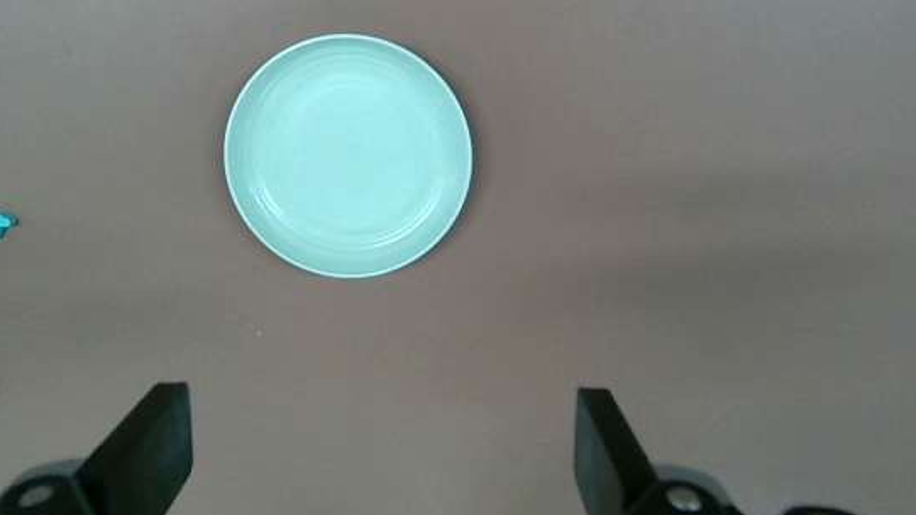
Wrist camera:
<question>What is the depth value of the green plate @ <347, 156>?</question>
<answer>About 54.5 centimeters.</answer>
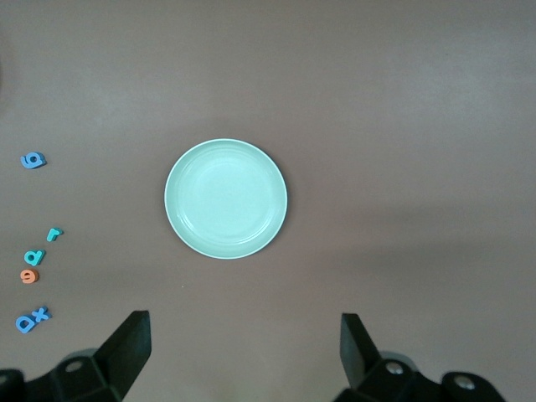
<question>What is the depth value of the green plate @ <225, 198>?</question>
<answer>About 54.5 centimeters.</answer>
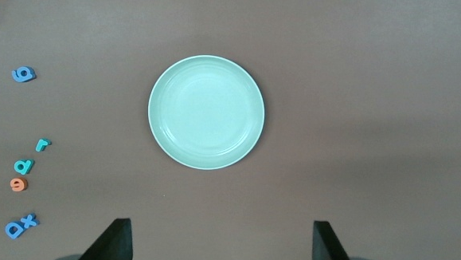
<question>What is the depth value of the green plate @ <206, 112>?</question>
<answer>About 54.6 centimeters.</answer>
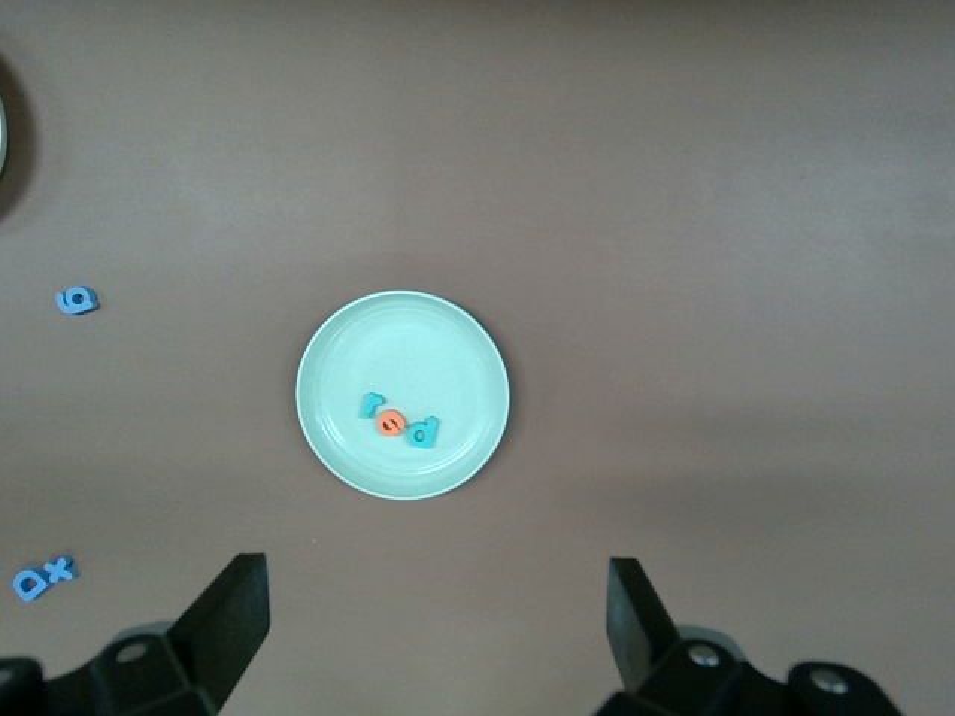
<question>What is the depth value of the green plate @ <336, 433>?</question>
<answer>About 56.0 centimeters.</answer>
